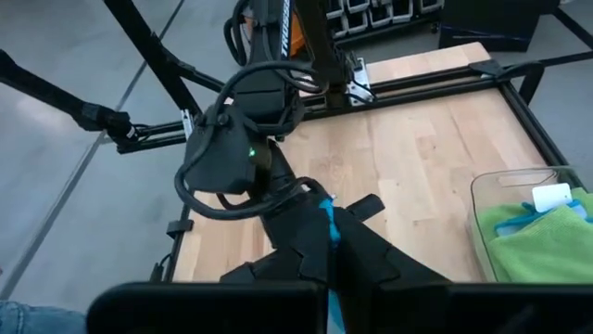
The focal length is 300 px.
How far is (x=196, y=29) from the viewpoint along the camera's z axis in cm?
324.7

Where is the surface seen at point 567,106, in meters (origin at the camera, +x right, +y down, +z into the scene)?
(1.466, -0.339, 1.605)

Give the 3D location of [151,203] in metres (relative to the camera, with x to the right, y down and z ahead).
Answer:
(-0.933, 0.222, 1.914)

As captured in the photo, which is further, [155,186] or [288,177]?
[155,186]

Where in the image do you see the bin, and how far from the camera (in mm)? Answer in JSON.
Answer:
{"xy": [501, 186], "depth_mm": 543}

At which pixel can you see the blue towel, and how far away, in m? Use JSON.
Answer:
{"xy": [334, 234], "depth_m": 0.086}

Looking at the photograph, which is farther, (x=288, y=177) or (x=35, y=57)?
(x=35, y=57)

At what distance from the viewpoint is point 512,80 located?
67.7 cm

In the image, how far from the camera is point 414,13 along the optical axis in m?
2.071

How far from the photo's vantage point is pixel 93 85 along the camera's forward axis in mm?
3067

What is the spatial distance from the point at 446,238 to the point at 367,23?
2.013 meters

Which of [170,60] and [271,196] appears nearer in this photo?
[271,196]

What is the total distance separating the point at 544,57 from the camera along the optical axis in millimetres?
1854

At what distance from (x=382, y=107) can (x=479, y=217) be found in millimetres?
346

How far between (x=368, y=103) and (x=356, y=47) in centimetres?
171.7

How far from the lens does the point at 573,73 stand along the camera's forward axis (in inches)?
68.11

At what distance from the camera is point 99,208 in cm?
200.0

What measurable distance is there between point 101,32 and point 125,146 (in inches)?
164.65

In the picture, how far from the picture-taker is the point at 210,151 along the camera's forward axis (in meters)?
0.261
